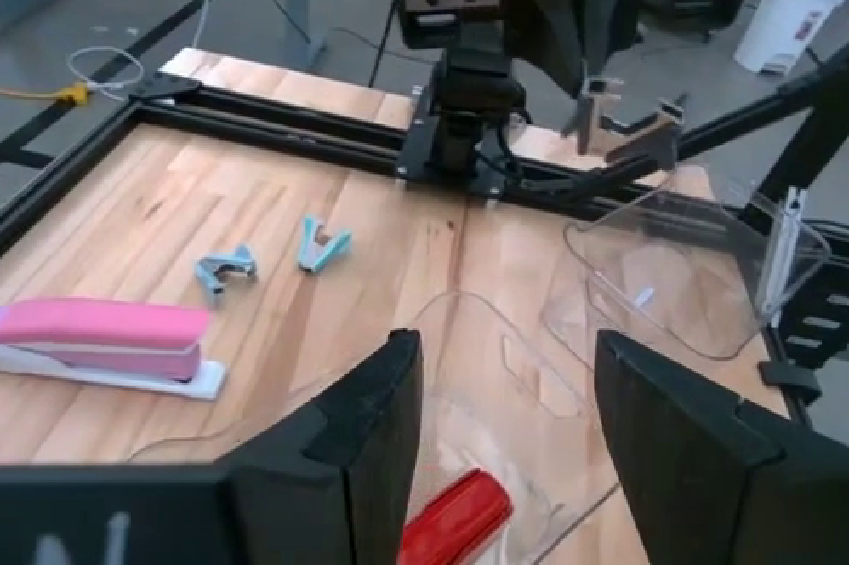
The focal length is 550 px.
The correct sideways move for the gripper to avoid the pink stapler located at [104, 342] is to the right.
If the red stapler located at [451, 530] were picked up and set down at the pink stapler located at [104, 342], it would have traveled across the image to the left.
